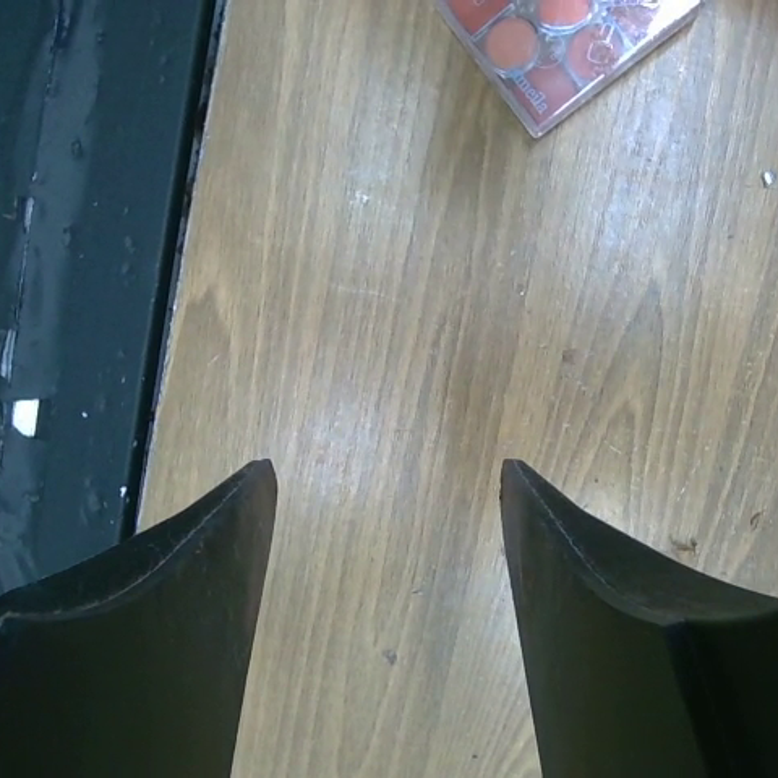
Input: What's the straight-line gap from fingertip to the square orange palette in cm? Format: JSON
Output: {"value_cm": 17.0}
